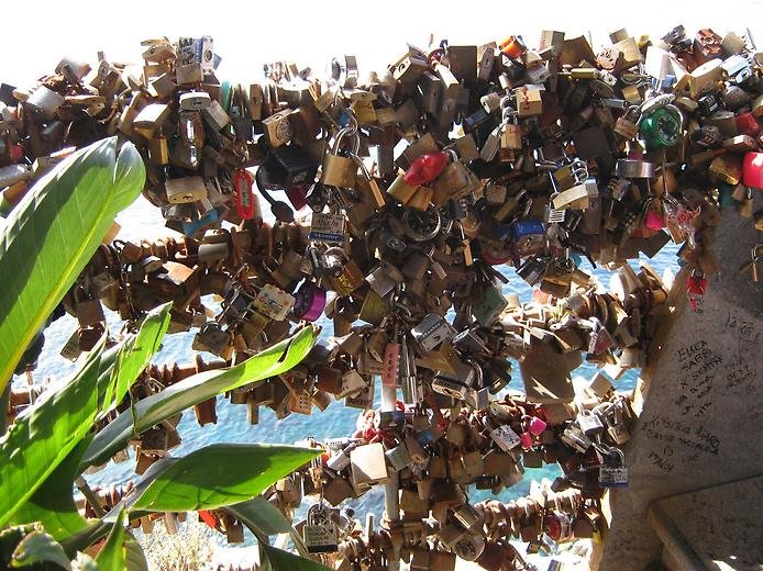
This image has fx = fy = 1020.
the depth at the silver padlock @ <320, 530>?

142.6 cm

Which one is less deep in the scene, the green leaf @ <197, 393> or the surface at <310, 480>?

the green leaf @ <197, 393>

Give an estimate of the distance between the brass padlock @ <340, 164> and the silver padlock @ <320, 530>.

55.9 cm

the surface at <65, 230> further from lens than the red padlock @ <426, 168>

no

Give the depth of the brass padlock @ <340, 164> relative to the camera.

113.9 cm

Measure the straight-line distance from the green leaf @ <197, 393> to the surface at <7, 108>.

44.7 cm

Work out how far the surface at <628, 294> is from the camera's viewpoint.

150.4 cm

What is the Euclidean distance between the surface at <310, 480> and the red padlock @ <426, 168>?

51.7 cm

